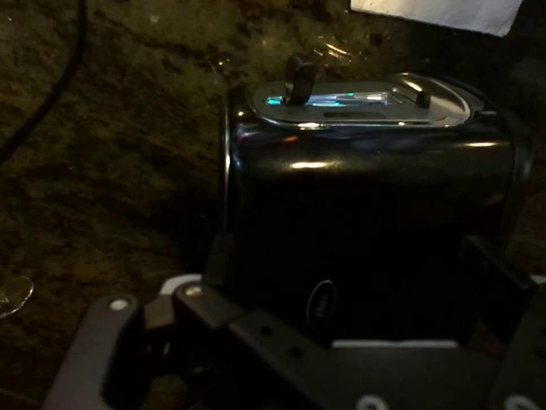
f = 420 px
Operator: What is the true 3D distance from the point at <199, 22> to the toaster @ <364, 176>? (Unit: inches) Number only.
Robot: 7.5
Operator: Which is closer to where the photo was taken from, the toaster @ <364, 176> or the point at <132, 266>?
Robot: toaster @ <364, 176>
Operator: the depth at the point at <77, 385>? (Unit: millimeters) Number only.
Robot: 80
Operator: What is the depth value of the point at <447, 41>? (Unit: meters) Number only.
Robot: 0.376
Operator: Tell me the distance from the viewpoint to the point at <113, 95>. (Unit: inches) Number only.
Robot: 13.2
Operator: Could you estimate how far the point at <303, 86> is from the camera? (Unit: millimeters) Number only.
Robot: 267
